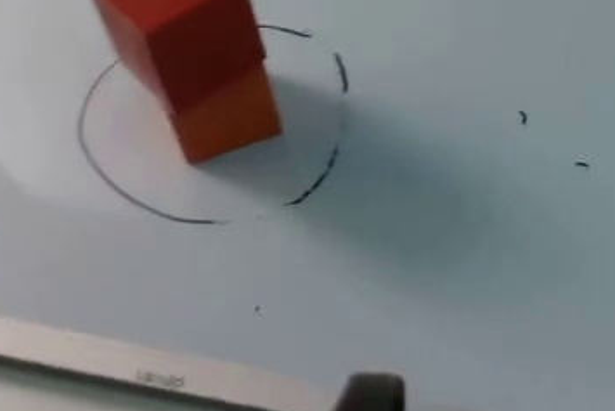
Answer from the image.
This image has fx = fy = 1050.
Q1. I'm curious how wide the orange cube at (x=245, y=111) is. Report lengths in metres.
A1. Something like 0.048 meters.

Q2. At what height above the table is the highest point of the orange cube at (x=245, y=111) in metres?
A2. Its top is 0.049 meters up.

